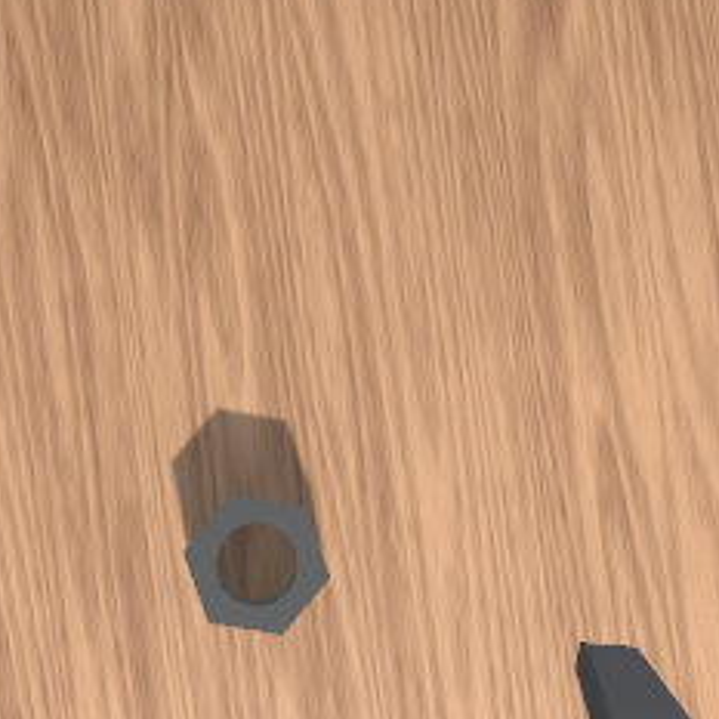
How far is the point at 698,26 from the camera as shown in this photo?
285 millimetres

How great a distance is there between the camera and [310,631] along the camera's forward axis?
24.7 cm

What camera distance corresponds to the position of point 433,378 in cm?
26.1

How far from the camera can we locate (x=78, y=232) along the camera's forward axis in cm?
25.7
